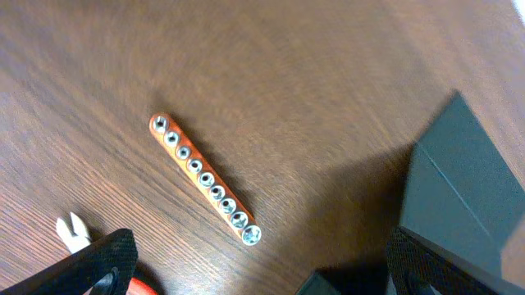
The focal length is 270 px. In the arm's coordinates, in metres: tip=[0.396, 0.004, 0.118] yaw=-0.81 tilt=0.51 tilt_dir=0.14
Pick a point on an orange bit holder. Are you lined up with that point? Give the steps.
Orange bit holder: pixel (168, 134)
Where the gripper would land: (216, 186)
Error right in the picture ≈ -0.034 m
Error up in the picture ≈ 0.038 m
Picture right, in the arm's axes = (cos(yaw), sin(yaw)) = (cos(-0.81), sin(-0.81)) = (0.689, -0.724)
Picture up, in the arm's axes = (-sin(yaw), cos(yaw)) = (0.724, 0.689)
Move = error right * picture right + error up * picture up = -0.034 * (0.689, -0.724) + 0.038 * (0.724, 0.689) = (0.004, 0.051) m
Target = tip + move = (0.396, 0.004) + (0.004, 0.051) = (0.400, 0.055) m
Length of the move = sqrt(0.004^2 + 0.051^2) = 0.051 m
Lined up (within 0.02 m)? 0.051 >= 0.02, so no
